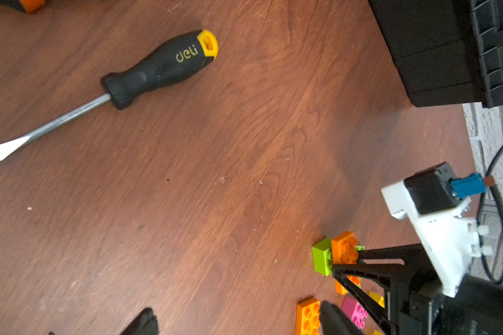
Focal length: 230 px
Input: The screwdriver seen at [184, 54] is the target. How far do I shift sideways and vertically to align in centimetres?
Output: 4.2 to the left / 8.9 up
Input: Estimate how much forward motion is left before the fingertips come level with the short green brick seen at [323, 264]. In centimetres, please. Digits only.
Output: 14.9
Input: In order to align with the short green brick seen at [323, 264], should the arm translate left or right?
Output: right
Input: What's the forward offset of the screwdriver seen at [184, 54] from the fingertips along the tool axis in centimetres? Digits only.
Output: 12.3
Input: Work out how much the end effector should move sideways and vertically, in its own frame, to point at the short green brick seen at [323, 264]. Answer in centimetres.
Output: 10.0 to the right / 12.8 down
